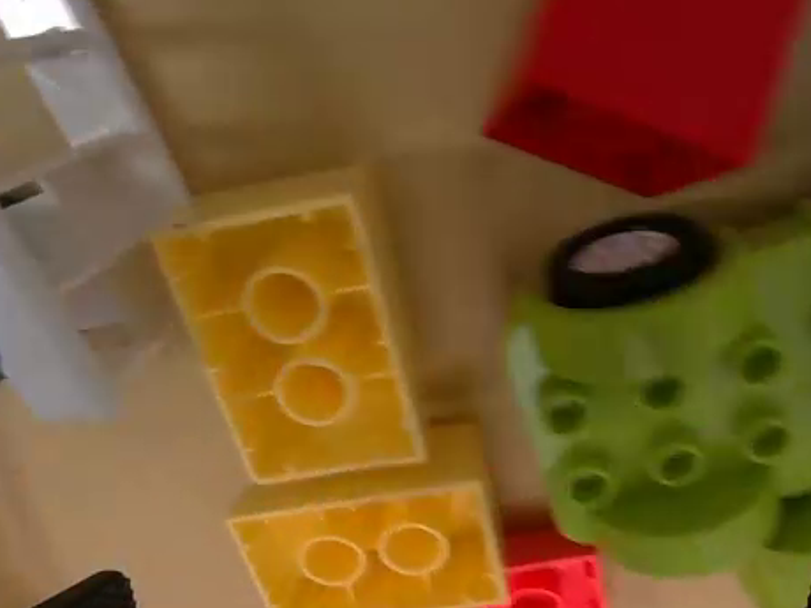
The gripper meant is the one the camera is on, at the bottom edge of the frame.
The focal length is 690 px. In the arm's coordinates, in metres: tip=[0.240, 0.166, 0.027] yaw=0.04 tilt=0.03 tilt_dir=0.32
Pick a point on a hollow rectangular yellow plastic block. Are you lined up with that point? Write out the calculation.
Hollow rectangular yellow plastic block: pixel (390, 543)
Where the gripper would land: (465, 431)
Error right in the picture ≈ -0.016 m
Error up in the picture ≈ -0.021 m
Picture right, in the arm's axes = (cos(yaw), sin(yaw)) = (cos(0.04), sin(0.04)) = (0.999, 0.040)
Picture up, in the arm's axes = (-sin(yaw), cos(yaw)) = (-0.040, 0.999)
Move = error right × picture right + error up × picture up = -0.016 × (0.999, 0.040) + (-0.021) × (-0.040, 0.999) = (-0.015, -0.022) m
Target = tip + move = (0.240, 0.166) + (-0.015, -0.022) = (0.225, 0.144) m
Distance to move = √((-0.015)² + (-0.022)²) = 0.027 m
Lined up (within 0.02 m)? 0.027 ≥ 0.02, so no
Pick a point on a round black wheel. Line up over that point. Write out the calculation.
Round black wheel: pixel (637, 258)
Where the gripper would land: (465, 431)
Error right in the picture ≈ 0.028 m
Error up in the picture ≈ 0.037 m
Picture right, in the arm's axes = (cos(yaw), sin(yaw)) = (cos(0.04), sin(0.04)) = (0.999, 0.040)
Picture up, in the arm's axes = (-sin(yaw), cos(yaw)) = (-0.040, 0.999)
Move = error right × picture right + error up × picture up = 0.028 × (0.999, 0.040) + 0.037 × (-0.040, 0.999) = (0.026, 0.038) m
Target = tip + move = (0.240, 0.166) + (0.026, 0.038) = (0.266, 0.204) m
Distance to move = √(0.026² + 0.038²) = 0.046 m
Lined up to begin with (within 0.02 m)? 0.046 ≥ 0.02, so no
